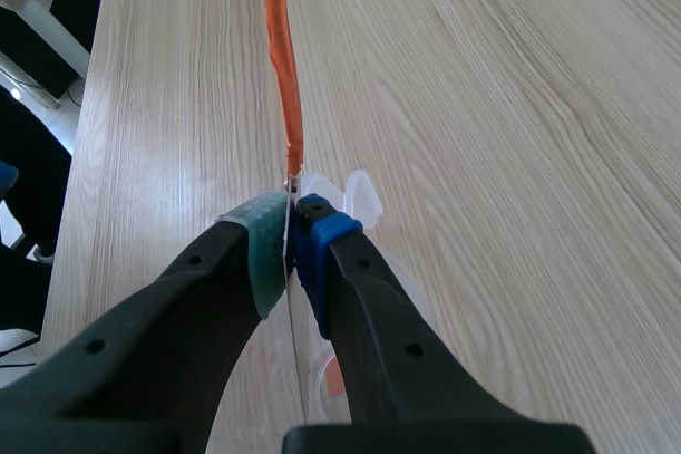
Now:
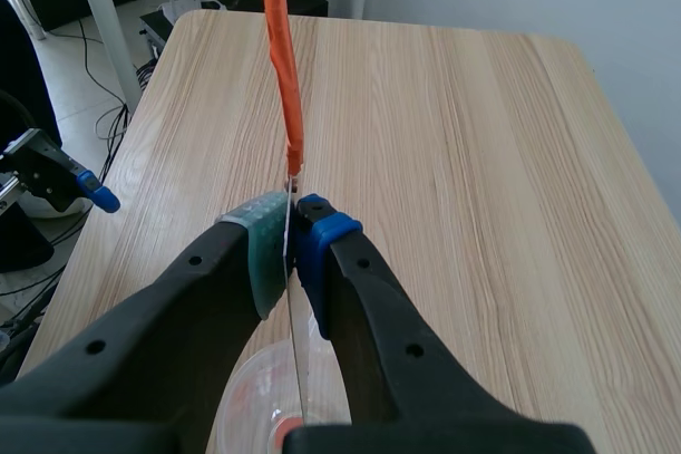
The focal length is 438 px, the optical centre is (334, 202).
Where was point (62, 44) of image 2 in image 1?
[72, 103]
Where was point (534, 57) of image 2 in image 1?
out of view
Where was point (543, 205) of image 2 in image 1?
out of view
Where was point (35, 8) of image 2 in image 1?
[39, 82]
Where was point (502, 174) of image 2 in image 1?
out of view
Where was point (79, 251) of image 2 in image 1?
[60, 257]
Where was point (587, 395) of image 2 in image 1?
out of view
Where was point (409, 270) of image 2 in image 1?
[434, 120]
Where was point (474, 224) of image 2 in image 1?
[502, 32]
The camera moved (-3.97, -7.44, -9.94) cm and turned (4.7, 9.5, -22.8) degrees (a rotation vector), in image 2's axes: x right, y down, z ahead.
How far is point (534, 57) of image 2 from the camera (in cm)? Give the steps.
Same point in image 1: out of view, so can't triangulate
Depth by eye ≈ 63.5 cm
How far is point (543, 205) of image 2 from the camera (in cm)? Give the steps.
Same point in image 1: out of view, so can't triangulate
Depth by eye ≈ 46.5 cm
